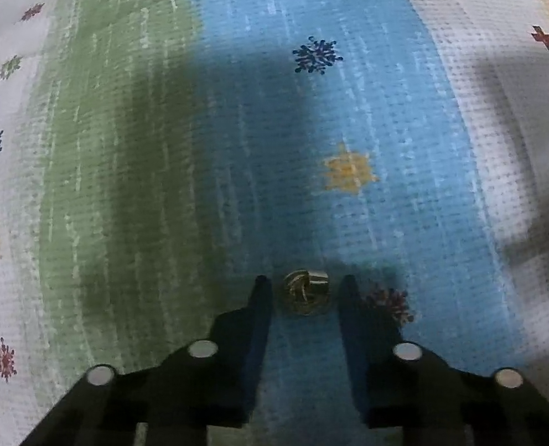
Is pixel column 204, row 29 further away from the camera than pixel column 198, row 392? (Y/N)
Y
What's the depth to pixel column 288, row 37?
14.6 centimeters
Range to pixel column 129, row 73?
14.8 centimeters
Is it more than 9 centimeters from the camera to pixel column 382, row 102? (Y/N)
Y
what's the real distance pixel column 204, row 29 to pixel column 204, row 379
15.6 centimeters
How far is pixel column 204, row 379 from me, looking through this camera?
7.2 centimeters
Tell me how far it is between pixel column 341, row 289 and pixel column 198, row 392.
6.0 centimeters
How far does the camera sit from pixel column 341, row 289?
11.0 centimeters
